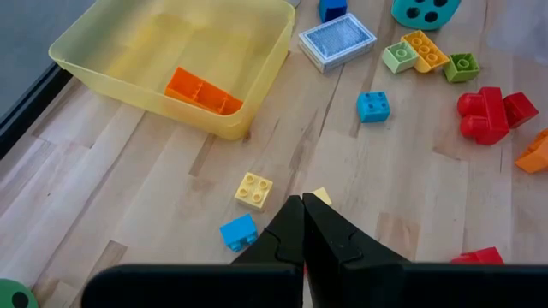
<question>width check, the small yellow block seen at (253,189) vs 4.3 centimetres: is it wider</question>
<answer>No.</answer>
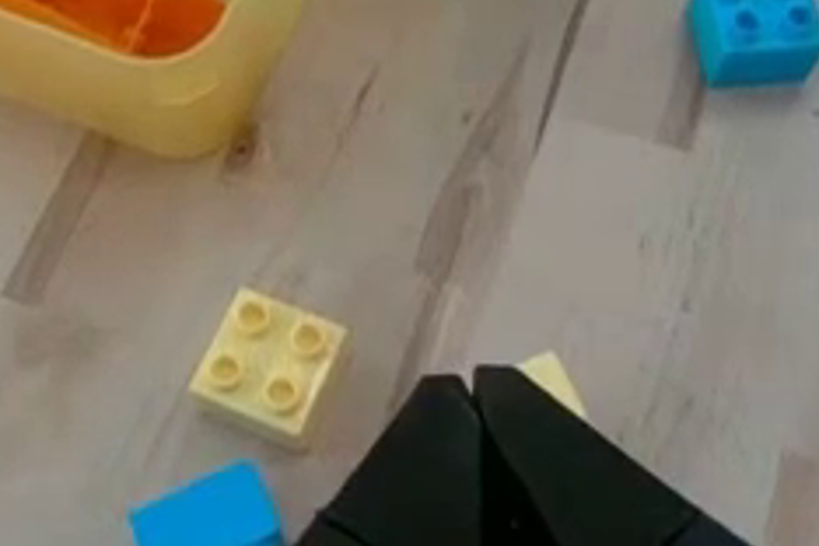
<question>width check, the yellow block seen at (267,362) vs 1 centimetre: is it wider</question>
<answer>Yes.</answer>
